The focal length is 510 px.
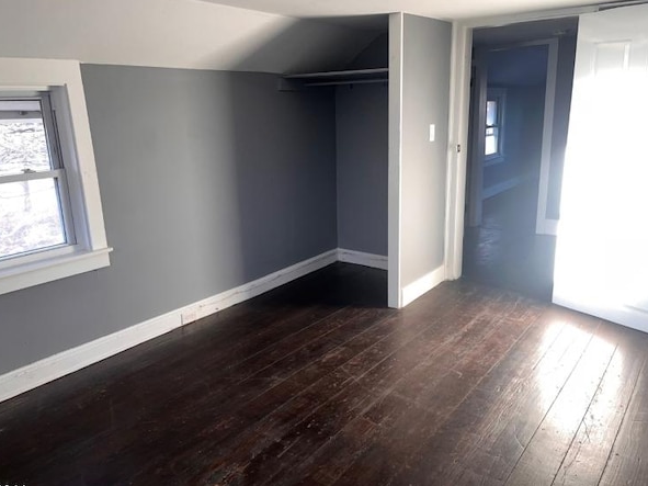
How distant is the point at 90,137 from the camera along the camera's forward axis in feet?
9.29

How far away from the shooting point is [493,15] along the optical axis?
138 inches

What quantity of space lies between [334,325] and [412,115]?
1.51m

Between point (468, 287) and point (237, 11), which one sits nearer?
point (237, 11)

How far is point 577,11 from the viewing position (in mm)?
3186

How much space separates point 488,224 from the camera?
19.7ft

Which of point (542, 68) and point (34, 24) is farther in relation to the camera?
point (542, 68)

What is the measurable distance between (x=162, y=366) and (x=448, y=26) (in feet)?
9.93

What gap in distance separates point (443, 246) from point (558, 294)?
0.94 metres

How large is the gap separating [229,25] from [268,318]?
1918 millimetres

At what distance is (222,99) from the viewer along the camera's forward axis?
3543 millimetres

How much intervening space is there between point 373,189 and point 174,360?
2272mm

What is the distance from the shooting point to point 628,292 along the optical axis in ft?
10.6

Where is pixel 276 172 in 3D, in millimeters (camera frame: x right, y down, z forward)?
(-376, -559, 4075)

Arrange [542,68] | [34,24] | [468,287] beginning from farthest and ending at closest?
[542,68]
[468,287]
[34,24]

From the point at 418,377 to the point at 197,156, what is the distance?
2.01 metres

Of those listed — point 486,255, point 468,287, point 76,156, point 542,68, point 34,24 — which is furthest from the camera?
point 542,68

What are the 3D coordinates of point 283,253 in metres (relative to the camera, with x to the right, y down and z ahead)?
(-0.34, 0.09, 4.28)

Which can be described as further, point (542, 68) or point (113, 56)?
point (542, 68)

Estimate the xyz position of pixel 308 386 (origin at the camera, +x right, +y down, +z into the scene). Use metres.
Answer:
(-0.08, 0.76, 2.71)

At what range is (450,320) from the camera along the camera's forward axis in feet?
11.4

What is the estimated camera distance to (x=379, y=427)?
237 centimetres

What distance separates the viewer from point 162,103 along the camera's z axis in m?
3.18
